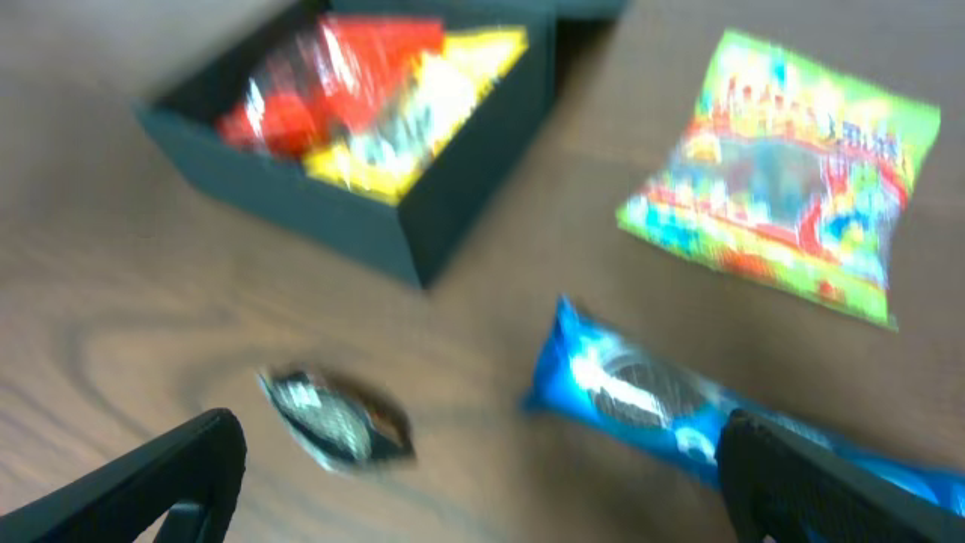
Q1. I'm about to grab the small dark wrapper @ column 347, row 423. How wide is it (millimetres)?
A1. 60 millimetres

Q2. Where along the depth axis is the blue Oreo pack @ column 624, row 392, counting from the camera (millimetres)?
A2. 201 millimetres

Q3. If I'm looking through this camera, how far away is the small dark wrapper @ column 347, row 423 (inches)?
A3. 8.7 inches

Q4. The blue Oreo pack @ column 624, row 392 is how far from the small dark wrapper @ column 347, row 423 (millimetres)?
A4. 123 millimetres

